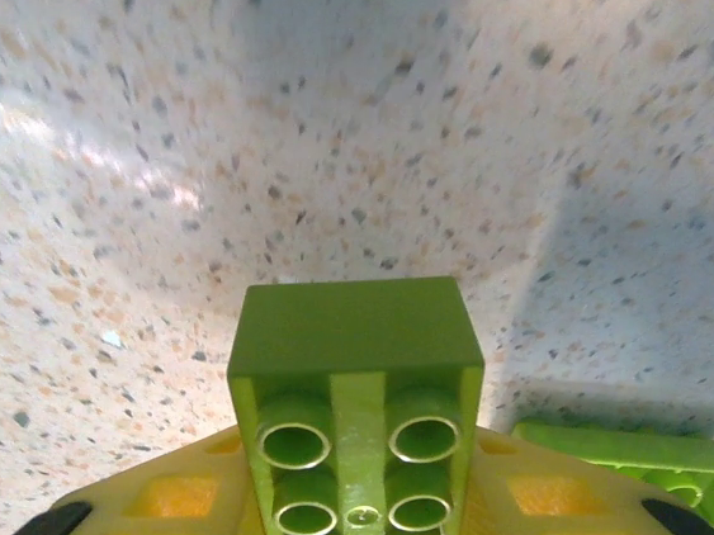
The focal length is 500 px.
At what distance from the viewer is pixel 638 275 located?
0.349ft

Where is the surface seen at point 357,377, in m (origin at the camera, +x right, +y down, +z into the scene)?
(0.000, 0.014, 0.062)

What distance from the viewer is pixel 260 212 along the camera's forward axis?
94 millimetres

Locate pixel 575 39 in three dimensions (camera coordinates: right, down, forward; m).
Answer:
(0.036, -0.038, 0.081)

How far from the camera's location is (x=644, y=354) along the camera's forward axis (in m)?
0.118

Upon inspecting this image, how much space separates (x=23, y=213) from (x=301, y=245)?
0.052 meters

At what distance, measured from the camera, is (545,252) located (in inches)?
4.02

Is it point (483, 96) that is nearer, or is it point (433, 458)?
point (433, 458)

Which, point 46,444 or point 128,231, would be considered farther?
point 46,444

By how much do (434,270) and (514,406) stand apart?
47mm

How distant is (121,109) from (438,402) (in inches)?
2.74

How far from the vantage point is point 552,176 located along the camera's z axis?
0.307 feet

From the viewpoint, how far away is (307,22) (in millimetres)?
78

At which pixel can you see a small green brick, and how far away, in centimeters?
(354, 374), 6.2 centimeters

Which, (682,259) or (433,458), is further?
(682,259)

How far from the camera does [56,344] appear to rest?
10.7cm

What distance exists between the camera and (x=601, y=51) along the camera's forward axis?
0.271 ft
